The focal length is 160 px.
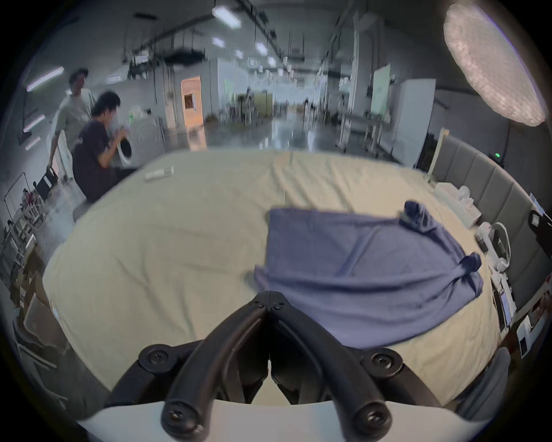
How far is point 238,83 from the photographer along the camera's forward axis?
4889mm

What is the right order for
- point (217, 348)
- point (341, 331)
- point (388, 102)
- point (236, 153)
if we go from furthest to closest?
1. point (388, 102)
2. point (236, 153)
3. point (341, 331)
4. point (217, 348)

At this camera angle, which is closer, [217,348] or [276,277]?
[217,348]

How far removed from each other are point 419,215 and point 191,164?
39.13 inches

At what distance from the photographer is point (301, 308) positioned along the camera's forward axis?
0.238 metres

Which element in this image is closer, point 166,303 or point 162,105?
point 166,303

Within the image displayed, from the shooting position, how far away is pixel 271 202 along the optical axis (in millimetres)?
464

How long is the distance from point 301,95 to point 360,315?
7126 mm

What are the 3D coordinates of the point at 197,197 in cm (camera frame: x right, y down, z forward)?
(-25.2, -7.7, 48.5)

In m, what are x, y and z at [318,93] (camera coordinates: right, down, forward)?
(1.675, -5.045, 5.008)

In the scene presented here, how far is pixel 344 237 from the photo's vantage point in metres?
0.362

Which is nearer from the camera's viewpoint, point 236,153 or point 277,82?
point 236,153

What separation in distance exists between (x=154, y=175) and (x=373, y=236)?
91.4 centimetres

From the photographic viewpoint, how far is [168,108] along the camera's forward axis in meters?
4.849

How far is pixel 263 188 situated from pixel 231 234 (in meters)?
0.225

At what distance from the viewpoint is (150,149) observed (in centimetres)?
180.1

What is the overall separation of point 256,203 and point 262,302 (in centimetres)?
39.1

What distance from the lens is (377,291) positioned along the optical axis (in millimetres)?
252

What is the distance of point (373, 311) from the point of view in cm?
22.4

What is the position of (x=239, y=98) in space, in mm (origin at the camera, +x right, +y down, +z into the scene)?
(-1465, -4869, 5163)

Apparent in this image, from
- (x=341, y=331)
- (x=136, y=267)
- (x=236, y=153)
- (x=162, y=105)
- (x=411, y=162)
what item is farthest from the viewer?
(x=162, y=105)

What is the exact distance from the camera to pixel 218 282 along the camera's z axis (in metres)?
0.270

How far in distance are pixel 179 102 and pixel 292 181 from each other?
7.955m
